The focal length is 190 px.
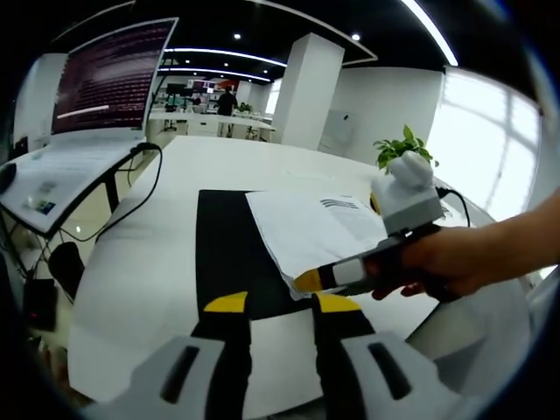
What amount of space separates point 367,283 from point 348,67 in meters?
4.640

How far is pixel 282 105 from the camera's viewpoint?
280.1 cm

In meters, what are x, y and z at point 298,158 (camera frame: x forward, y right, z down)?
(0.912, 0.087, -0.259)

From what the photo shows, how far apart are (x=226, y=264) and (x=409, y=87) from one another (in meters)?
3.416

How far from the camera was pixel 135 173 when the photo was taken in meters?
1.856

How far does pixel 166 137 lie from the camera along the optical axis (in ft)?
11.633

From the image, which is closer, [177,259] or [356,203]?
[177,259]

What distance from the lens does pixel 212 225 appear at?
30.8 cm

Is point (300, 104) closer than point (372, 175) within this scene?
No

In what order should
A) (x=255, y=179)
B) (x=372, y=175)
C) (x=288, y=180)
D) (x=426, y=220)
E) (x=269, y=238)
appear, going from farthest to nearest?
(x=372, y=175)
(x=288, y=180)
(x=255, y=179)
(x=269, y=238)
(x=426, y=220)

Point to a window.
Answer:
[485,148]

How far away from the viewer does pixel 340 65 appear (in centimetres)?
236.0

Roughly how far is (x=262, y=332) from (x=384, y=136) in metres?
3.219

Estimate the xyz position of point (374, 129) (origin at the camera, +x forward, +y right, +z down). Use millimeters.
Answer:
(2699, 1607, -1404)

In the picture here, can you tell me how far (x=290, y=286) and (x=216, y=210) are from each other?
0.693ft

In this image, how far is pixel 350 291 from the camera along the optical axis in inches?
6.99

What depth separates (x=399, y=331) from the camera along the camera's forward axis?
182 mm

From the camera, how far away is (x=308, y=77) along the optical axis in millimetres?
2369
